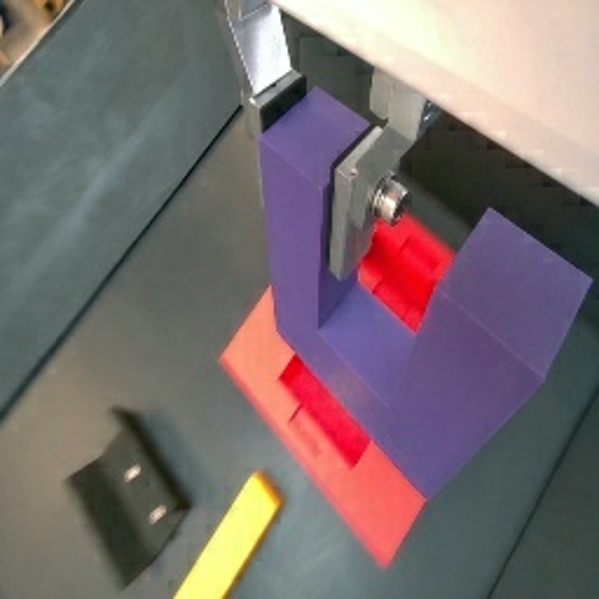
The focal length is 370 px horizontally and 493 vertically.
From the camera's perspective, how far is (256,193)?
52.2 cm

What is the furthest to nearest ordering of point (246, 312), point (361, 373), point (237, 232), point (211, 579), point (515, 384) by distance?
point (237, 232) → point (246, 312) → point (211, 579) → point (361, 373) → point (515, 384)

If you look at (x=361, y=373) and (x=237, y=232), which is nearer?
(x=361, y=373)

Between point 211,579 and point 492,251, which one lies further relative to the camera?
point 211,579

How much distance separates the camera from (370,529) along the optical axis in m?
0.340

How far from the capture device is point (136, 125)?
51.2cm

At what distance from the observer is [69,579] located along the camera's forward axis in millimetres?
430

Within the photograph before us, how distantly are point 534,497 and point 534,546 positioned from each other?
0.039m

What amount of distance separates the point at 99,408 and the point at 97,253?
161mm

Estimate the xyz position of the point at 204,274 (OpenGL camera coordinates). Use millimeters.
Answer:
(-121, 25, -503)

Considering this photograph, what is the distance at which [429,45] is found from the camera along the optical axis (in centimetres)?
6.7

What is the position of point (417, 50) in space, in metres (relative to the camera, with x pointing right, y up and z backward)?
(0.024, 0.035, -0.069)

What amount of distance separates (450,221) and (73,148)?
50.2cm

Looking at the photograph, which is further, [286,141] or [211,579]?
[211,579]

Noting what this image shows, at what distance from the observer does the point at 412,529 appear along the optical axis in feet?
1.253

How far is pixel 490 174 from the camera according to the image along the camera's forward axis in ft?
1.313

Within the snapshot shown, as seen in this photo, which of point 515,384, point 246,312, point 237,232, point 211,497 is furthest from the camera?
point 237,232

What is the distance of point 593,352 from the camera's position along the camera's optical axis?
0.394 m

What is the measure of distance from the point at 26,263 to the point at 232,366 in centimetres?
31.3

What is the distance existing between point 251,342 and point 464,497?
258 mm

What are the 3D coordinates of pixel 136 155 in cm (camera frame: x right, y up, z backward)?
(-22.2, 15.3, -51.7)

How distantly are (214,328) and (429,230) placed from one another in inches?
11.52

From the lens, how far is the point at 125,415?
438 millimetres
